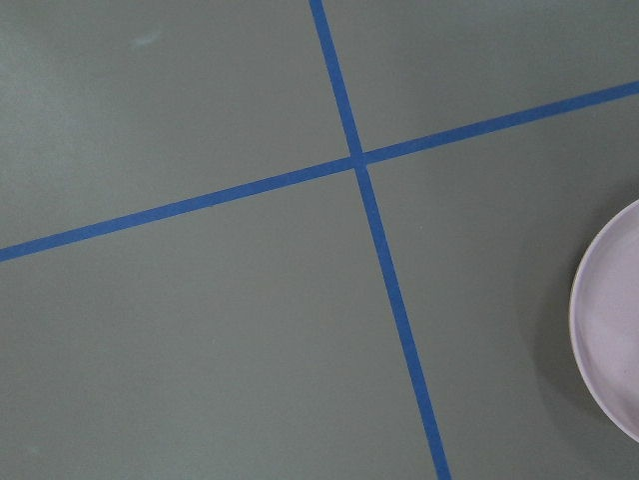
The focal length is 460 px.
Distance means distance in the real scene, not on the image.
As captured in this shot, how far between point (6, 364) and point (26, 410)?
0.039 metres

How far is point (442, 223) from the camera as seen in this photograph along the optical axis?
36.1 centimetres

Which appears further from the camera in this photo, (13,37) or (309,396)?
(13,37)

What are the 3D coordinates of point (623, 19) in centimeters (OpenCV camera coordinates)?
(24.3, -17.8, 36.7)

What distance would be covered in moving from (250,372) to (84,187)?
0.198 meters

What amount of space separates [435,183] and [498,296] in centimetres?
10.0

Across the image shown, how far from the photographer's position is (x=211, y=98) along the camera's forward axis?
372 mm

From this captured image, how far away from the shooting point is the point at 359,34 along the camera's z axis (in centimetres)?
37.3

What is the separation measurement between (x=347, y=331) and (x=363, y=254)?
0.061 metres

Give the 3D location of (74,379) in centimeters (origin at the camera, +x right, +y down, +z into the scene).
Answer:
(-19.1, 10.7, 36.0)

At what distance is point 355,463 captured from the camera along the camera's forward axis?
1.153 ft

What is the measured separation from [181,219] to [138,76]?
0.402 ft

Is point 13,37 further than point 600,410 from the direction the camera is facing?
Yes

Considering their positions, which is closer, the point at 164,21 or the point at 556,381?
the point at 556,381

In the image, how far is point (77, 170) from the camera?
1.219ft

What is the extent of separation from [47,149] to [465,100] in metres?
0.338

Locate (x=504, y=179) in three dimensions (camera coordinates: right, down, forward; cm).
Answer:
(14.5, -4.9, 36.2)

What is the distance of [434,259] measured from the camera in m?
0.360

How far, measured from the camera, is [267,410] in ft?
1.166

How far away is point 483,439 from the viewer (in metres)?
0.350

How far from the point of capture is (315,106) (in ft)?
1.213
